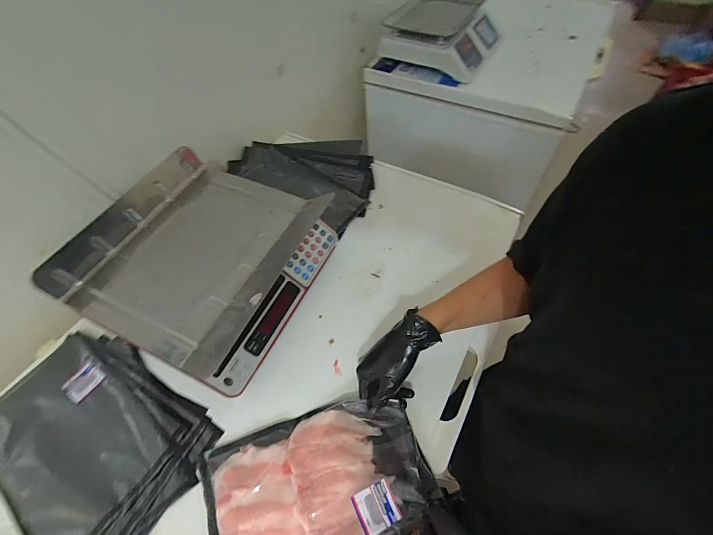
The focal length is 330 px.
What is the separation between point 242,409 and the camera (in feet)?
1.680

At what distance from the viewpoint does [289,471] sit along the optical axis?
44.8 centimetres

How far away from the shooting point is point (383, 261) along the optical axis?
2.178 feet

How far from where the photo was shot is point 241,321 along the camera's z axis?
45.7 centimetres

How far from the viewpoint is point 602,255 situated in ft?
1.477

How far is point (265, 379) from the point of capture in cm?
52.8

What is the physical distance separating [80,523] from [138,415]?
0.138 meters

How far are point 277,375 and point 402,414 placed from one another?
8.06 inches

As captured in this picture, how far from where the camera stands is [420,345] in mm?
462

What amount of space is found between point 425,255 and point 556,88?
0.823m

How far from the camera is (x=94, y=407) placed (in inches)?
21.00

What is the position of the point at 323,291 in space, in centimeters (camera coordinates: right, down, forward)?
(-6.0, 4.5, 61.4)

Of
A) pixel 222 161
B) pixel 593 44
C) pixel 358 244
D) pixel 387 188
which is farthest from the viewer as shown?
pixel 593 44

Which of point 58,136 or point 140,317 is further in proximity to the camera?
point 58,136

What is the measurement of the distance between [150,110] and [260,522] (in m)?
0.714

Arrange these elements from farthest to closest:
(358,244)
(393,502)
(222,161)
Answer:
(222,161) > (358,244) > (393,502)

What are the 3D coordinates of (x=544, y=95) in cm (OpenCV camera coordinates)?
(59.4, -54.1, 105.2)

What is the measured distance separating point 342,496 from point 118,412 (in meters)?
0.374

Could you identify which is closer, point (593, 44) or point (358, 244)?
point (358, 244)

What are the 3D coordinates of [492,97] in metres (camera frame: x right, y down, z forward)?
(0.402, -0.500, 0.981)

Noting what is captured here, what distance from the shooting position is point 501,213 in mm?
717

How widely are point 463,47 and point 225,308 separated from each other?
0.931m

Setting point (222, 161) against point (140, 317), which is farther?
point (222, 161)
